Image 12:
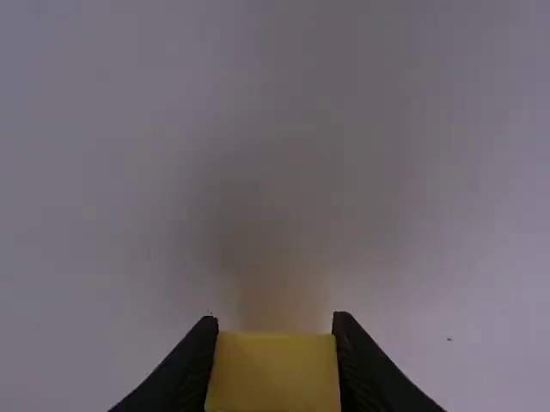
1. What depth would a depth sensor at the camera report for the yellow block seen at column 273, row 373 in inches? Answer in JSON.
{"estimate_in": 3.2}
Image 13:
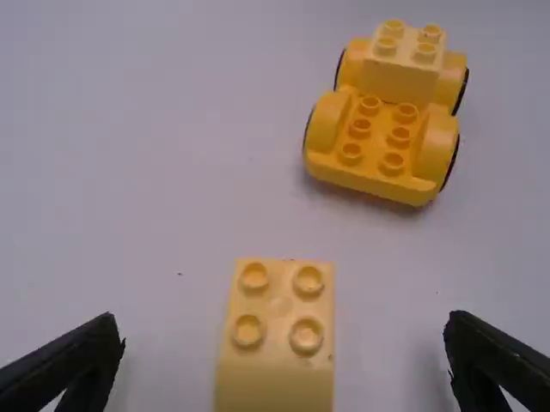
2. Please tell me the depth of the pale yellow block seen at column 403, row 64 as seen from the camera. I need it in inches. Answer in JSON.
{"estimate_in": 5.5}
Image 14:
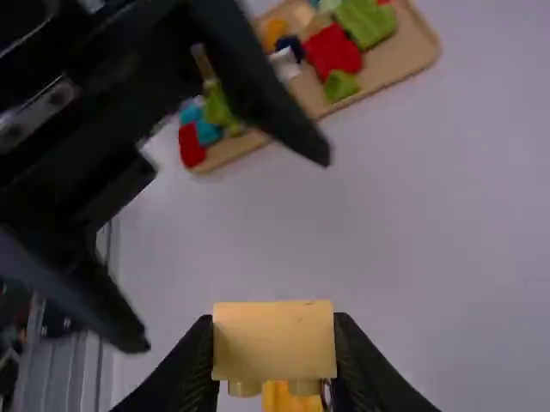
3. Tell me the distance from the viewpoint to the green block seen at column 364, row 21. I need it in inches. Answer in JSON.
{"estimate_in": 17.7}
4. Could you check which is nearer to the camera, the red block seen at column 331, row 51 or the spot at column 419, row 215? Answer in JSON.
{"estimate": "spot at column 419, row 215"}
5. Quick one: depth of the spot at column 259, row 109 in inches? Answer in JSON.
{"estimate_in": 6.1}
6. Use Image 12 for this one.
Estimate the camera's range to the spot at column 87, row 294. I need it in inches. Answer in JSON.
{"estimate_in": 4.7}
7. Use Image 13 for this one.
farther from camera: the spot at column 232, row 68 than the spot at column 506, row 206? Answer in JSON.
{"estimate": true}
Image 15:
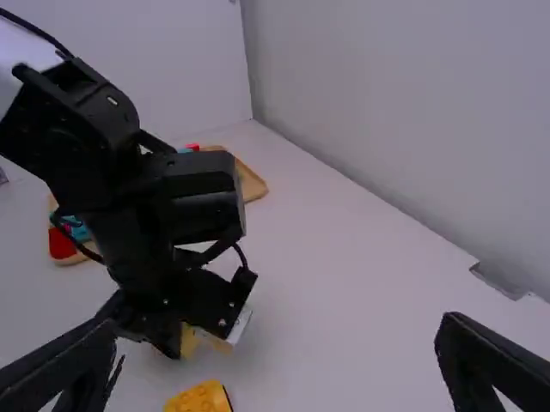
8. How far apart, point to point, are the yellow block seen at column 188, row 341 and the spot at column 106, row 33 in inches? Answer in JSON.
{"estimate_in": 27.2}
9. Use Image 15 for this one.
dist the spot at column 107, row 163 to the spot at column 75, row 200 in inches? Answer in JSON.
{"estimate_in": 1.5}
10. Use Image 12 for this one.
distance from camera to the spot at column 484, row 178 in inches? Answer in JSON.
{"estimate_in": 3.8}
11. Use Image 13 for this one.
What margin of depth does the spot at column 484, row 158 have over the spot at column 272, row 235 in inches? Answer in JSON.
{"estimate_in": 0.9}
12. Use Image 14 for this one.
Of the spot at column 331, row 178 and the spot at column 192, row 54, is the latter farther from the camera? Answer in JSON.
{"estimate": false}
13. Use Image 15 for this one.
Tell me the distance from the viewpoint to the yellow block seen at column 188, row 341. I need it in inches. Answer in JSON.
{"estimate_in": 14.4}
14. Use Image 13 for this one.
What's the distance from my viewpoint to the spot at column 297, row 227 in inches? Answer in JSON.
{"estimate_in": 5.5}
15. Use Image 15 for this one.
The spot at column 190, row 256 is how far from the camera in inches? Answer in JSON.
{"estimate_in": 11.6}
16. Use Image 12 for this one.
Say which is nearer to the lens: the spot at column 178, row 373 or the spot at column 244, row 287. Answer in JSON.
{"estimate": "spot at column 178, row 373"}
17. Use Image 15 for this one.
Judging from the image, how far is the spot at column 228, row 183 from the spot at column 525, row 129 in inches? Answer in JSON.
{"estimate_in": 14.3}
